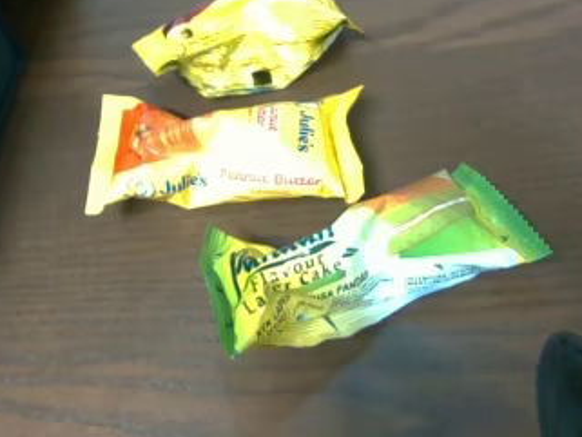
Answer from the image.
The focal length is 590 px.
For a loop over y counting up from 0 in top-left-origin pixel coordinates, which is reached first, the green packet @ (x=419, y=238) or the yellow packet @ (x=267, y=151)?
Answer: The yellow packet.
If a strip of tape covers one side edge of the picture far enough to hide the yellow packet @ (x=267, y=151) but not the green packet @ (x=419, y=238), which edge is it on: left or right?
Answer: Left.
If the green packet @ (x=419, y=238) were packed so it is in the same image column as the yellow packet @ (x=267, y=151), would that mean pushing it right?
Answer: No.
